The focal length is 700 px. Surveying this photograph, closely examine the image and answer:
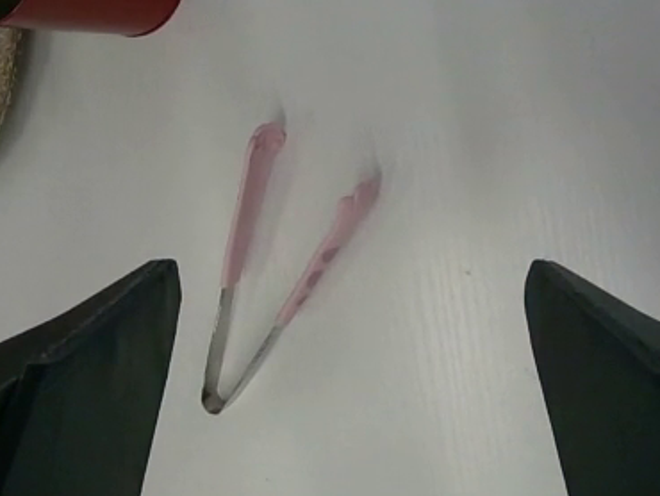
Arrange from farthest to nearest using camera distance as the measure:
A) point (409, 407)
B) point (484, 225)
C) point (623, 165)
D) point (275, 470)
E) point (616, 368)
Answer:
point (275, 470) > point (409, 407) > point (484, 225) > point (623, 165) > point (616, 368)

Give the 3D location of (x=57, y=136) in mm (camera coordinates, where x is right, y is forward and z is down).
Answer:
(-181, 466, -75)

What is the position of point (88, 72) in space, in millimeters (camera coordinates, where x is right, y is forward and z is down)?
(-153, 441, -112)

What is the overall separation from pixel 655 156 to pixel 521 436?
0.150m

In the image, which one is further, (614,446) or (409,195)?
(409,195)

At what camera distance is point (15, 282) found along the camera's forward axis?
520 mm

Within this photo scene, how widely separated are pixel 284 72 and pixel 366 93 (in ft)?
0.165

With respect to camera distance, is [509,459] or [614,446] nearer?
[614,446]

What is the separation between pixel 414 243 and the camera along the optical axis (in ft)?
1.155

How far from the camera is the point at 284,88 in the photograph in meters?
0.370

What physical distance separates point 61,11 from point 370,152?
0.550ft

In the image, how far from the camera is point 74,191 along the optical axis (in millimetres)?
469

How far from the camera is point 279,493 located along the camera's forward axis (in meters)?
0.434

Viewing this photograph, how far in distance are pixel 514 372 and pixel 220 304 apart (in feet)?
0.581

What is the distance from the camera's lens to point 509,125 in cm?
31.5

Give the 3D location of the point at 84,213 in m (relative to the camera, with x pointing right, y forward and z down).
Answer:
(-0.162, 0.468, -0.024)

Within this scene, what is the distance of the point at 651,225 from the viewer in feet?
0.963

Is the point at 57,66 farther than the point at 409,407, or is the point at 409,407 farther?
the point at 57,66

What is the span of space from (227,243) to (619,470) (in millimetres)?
325

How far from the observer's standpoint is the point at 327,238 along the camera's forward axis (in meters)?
0.375

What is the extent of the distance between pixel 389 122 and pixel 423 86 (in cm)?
2.5

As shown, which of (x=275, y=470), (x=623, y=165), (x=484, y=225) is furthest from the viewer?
(x=275, y=470)

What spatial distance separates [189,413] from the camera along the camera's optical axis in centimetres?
45.8
